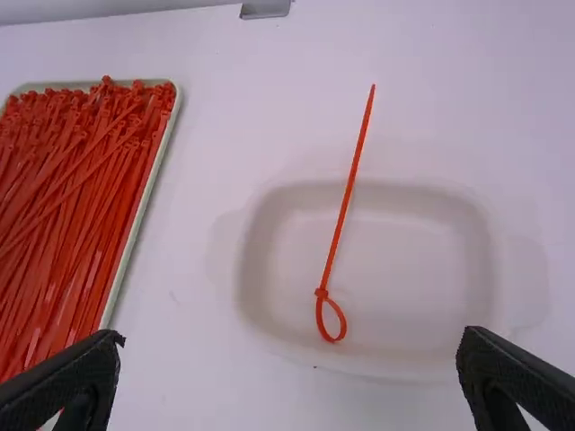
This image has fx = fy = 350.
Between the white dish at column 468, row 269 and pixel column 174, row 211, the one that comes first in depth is the white dish at column 468, row 269.
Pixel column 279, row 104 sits 37.7cm from the camera.
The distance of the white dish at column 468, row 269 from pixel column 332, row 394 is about 13.9cm.
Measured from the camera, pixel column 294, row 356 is 24.4cm away.
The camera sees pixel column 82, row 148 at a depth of 38.9cm.
